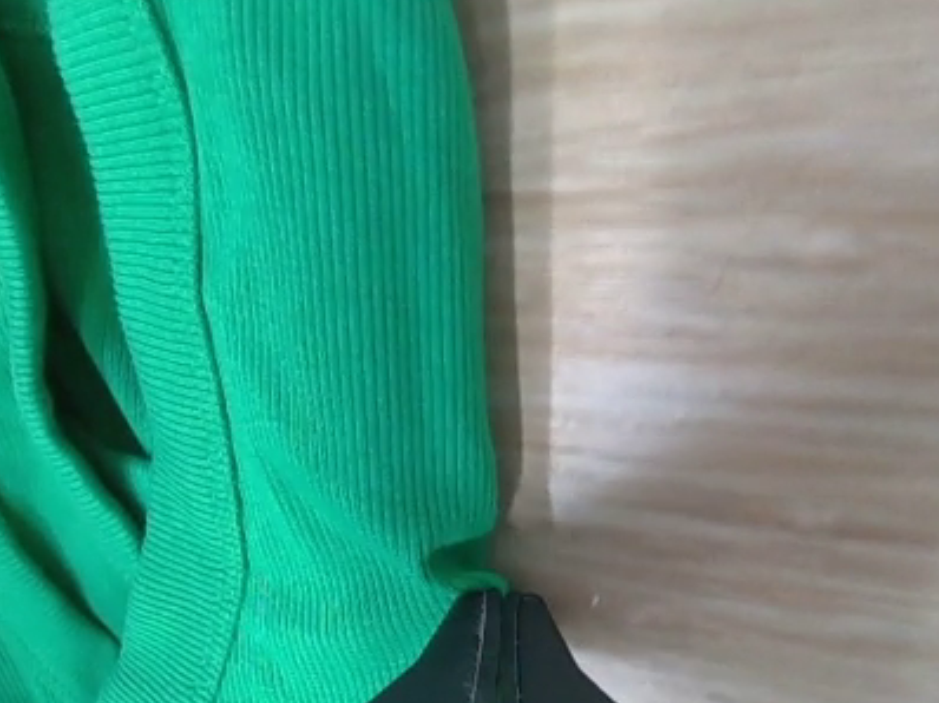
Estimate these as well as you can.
Which way is the green cloth located at (145, 175) from the fingertips, left or right, and how far (millimeters)? Digits only. Count right as positive.
Answer:
-56
